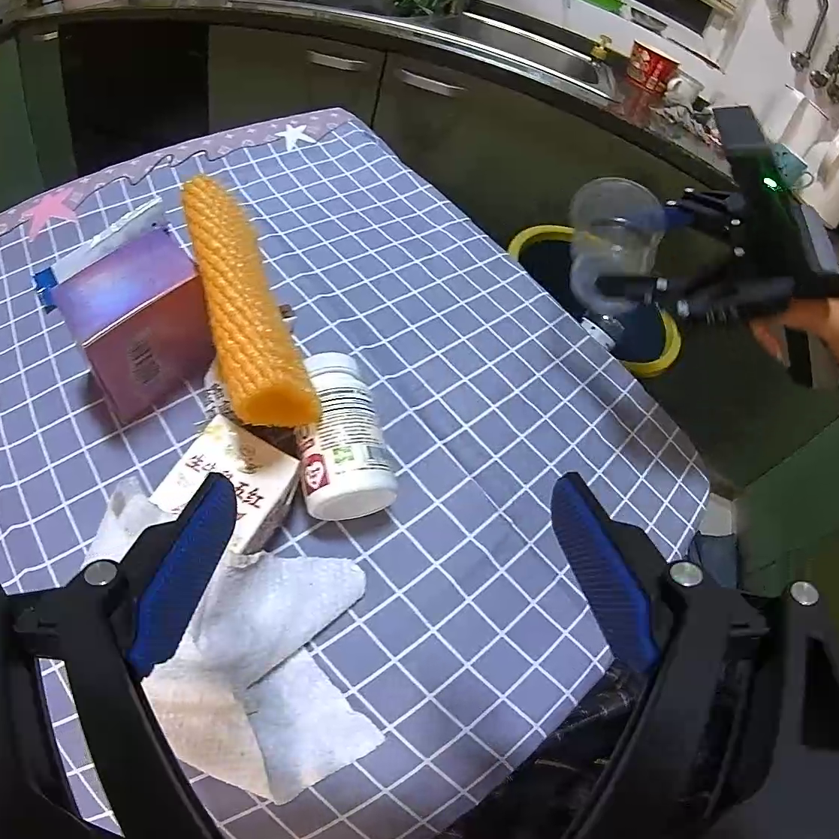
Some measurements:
<question>Would shoving the orange ridged foam tube rightward bring it closer to the middle of the picture?</question>
<answer>yes</answer>
<question>Which side of the image has the orange ridged foam tube in it, right or left?</question>
<answer>left</answer>
